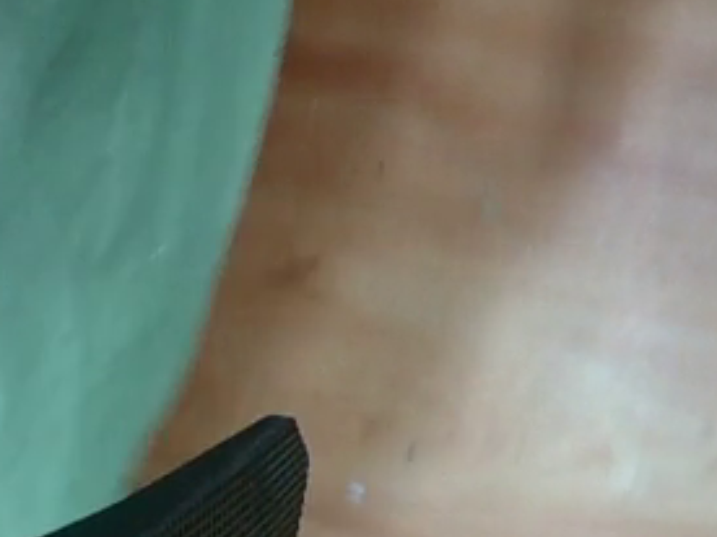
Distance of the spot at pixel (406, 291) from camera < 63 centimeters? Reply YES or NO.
YES
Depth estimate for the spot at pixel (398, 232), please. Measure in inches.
13.2 inches
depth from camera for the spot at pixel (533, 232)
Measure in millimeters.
312 millimeters
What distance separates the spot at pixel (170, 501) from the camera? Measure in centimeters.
11.5 centimeters
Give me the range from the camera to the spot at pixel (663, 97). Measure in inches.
11.2 inches
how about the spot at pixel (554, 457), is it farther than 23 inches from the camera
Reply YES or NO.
NO
